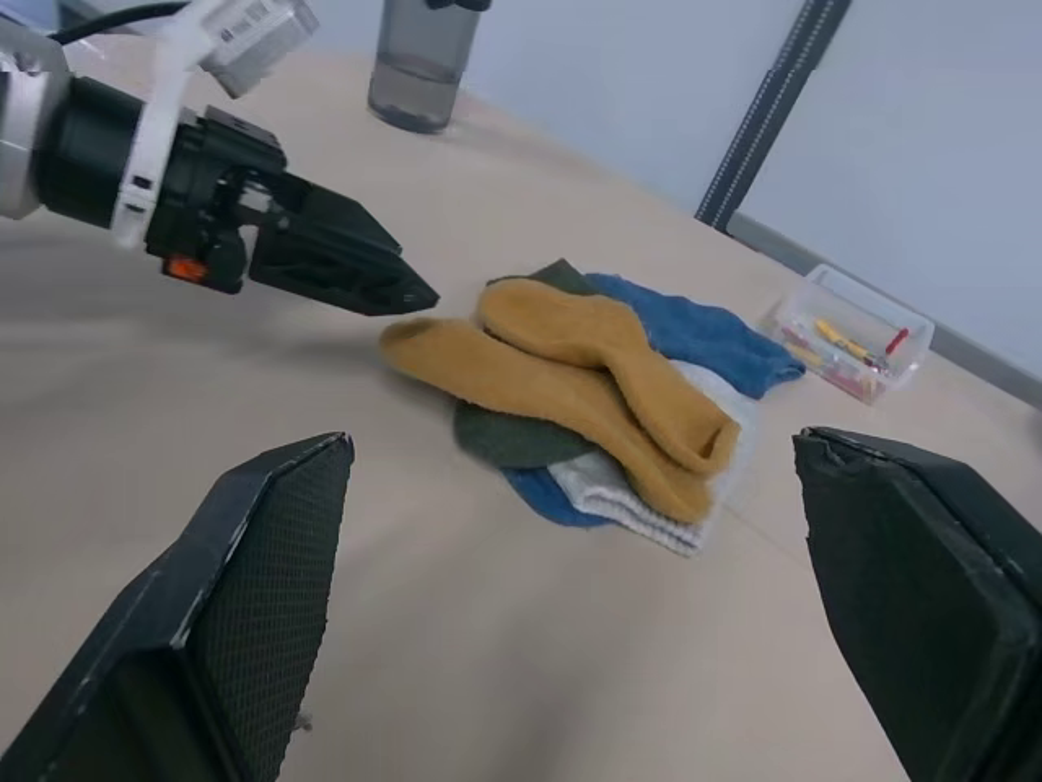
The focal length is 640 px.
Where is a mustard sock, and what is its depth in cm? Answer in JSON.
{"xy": [446, 354], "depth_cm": 28.9}
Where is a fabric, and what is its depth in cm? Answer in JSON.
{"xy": [700, 334], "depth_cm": 42.8}
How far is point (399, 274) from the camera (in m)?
0.275
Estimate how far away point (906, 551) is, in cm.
6.9
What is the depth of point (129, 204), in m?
0.219
